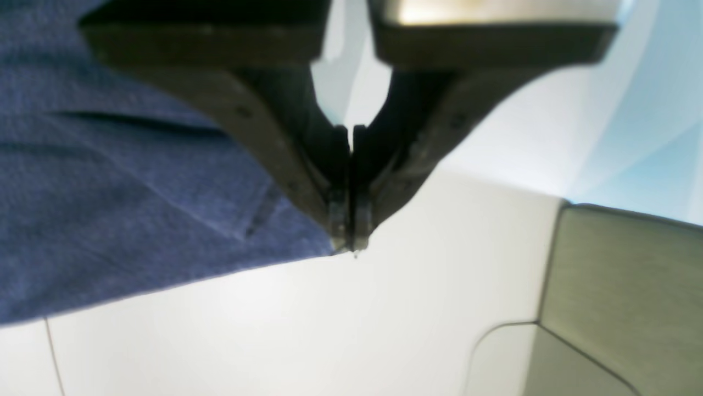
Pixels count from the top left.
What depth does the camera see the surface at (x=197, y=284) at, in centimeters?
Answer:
Roughly 18.3 centimeters from the viewpoint.
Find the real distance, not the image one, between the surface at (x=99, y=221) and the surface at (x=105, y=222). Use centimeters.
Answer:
roughly 0.3 centimeters
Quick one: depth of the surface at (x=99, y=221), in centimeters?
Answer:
That's 15.9 centimeters.
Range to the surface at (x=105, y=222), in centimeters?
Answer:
16.0 centimeters.
